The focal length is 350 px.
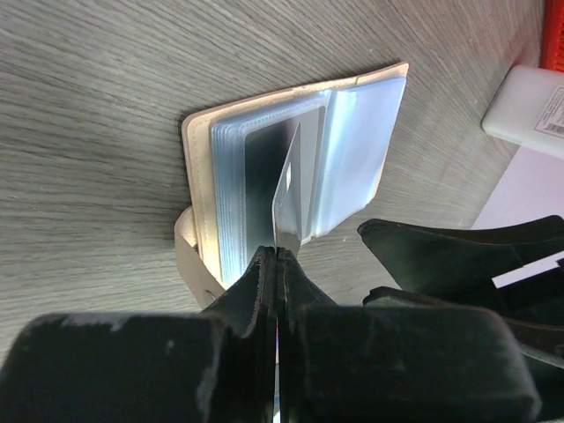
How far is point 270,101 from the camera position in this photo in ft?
0.510

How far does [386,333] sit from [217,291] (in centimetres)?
9.7

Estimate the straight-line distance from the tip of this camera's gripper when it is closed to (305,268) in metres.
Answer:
0.114

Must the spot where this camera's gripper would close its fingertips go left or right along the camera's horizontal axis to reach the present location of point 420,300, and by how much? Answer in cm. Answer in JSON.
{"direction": "right", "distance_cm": 6.3}

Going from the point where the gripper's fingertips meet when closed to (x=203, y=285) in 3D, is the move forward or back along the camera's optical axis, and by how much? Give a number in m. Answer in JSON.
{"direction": "back", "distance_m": 0.019}

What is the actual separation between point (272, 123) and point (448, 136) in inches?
10.10

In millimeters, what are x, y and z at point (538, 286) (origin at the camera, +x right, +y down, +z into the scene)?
(150, 43, 202)

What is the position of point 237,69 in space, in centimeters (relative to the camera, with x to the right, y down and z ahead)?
(-1.8, -5.8, 13.8)

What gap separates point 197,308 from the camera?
0.629 feet

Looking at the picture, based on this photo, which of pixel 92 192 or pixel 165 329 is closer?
pixel 165 329

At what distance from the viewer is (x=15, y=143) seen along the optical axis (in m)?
0.098

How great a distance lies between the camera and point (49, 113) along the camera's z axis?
0.329 feet

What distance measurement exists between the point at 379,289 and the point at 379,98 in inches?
4.45

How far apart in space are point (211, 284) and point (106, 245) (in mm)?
46

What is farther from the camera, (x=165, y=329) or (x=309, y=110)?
(x=309, y=110)

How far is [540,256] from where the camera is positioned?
201 mm

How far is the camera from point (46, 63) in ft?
0.309

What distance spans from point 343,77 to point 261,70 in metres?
0.059

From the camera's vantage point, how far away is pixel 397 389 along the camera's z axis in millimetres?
30

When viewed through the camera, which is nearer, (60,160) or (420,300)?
(60,160)

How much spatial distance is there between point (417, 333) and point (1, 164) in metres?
0.117

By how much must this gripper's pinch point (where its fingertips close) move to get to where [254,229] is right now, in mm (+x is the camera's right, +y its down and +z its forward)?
(-11, -10, 25)

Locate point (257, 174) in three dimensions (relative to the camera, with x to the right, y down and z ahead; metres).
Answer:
(-0.011, -0.018, 0.156)

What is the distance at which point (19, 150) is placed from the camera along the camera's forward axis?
0.099 m

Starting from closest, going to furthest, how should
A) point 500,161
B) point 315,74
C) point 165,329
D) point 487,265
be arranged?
1. point 165,329
2. point 315,74
3. point 487,265
4. point 500,161

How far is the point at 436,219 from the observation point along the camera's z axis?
464 millimetres

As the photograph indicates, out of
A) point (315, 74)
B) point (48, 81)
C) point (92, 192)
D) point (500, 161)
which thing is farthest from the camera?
point (500, 161)
